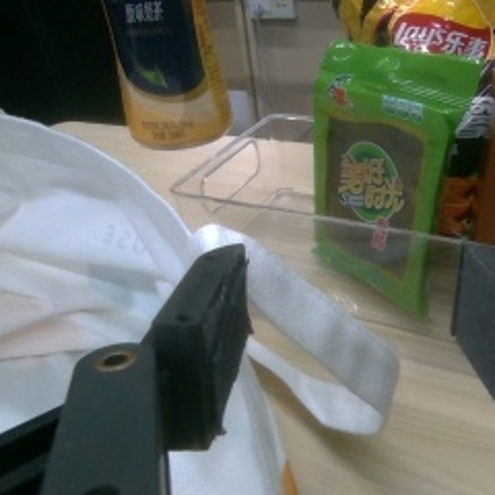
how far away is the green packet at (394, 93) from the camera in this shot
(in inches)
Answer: 9 in.
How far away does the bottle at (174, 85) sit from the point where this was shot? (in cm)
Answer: 20 cm.
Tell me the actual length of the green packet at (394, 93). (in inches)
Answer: 6 in.
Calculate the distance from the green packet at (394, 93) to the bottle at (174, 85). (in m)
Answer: 0.11 m.
